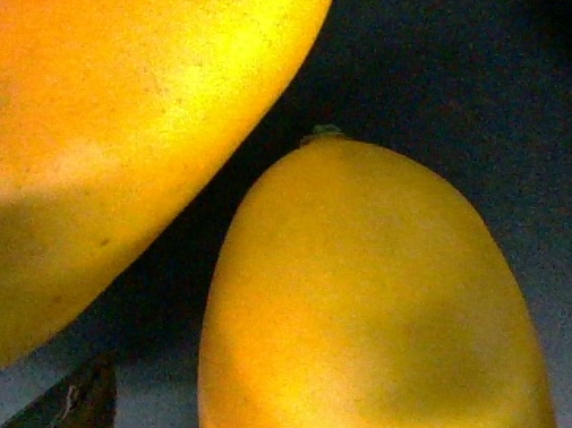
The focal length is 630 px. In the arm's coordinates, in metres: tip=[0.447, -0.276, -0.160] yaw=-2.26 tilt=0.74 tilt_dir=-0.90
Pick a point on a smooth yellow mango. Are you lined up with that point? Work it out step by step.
Smooth yellow mango: at (378, 422)
Going straight down, the gripper lands at: (370, 380)
Error right in the picture ≈ -0.004 m
Error up in the picture ≈ -0.005 m
Picture right, in the arm's axes = (cos(yaw), sin(yaw)) = (cos(-2.26), sin(-2.26)) = (-0.636, -0.772)
Picture up, in the arm's axes = (-sin(yaw), cos(yaw)) = (0.772, -0.636)
Move = error right × picture right + error up × picture up = -0.004 × (-0.636, -0.772) + (-0.005) × (0.772, -0.636) = (-0.001, 0.006) m
Target = tip + move = (0.447, -0.276) + (-0.001, 0.006) = (0.446, -0.270) m
Length of the move = √((-0.001)² + 0.006²) = 0.006 m
Lined up (within 0.02 m)? 0.006 < 0.02, so yes
